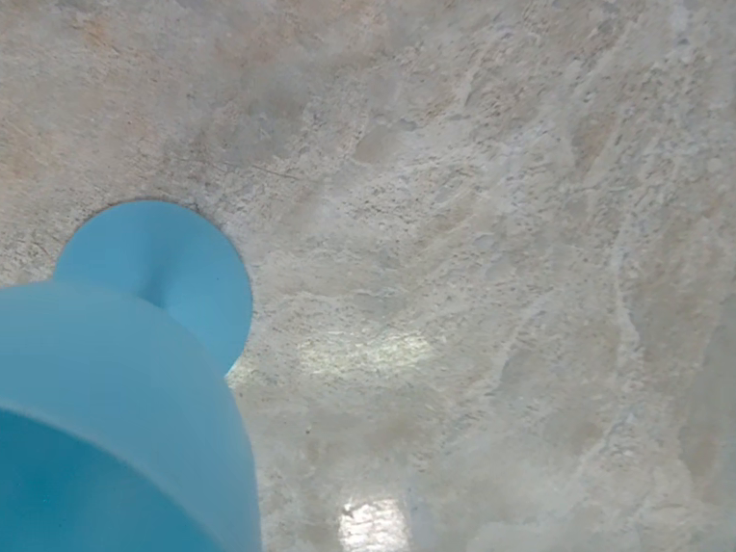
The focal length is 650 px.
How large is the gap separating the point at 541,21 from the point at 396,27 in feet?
0.168

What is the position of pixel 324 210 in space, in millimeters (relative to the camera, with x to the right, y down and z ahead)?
(-19, -23, 239)

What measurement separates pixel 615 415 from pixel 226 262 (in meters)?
0.164

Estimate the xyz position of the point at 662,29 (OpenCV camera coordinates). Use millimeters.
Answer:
(100, -81, 245)

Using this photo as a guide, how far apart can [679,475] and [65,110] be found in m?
0.275

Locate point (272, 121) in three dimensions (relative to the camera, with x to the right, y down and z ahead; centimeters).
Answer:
(-3.7, -5.2, 22.9)

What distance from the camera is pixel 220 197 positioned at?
0.232 meters

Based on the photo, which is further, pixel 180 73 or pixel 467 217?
pixel 467 217

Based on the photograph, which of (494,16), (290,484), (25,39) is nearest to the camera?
(25,39)

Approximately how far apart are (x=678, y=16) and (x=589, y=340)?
11.3 centimetres

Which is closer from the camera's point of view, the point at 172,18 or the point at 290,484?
the point at 172,18

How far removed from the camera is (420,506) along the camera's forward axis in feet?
0.897

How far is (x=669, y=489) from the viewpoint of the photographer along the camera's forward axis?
0.949 feet

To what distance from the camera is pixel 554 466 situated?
0.914 ft

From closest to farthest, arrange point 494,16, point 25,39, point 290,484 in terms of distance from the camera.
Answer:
1. point 25,39
2. point 494,16
3. point 290,484

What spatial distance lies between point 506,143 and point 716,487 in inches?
6.34

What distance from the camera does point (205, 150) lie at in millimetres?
227

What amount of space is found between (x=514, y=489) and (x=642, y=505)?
0.053 meters

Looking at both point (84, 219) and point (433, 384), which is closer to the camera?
point (84, 219)

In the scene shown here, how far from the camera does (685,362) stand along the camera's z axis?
0.908ft

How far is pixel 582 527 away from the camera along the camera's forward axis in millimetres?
287

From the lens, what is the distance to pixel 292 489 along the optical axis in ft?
0.861

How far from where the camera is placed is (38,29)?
208 millimetres
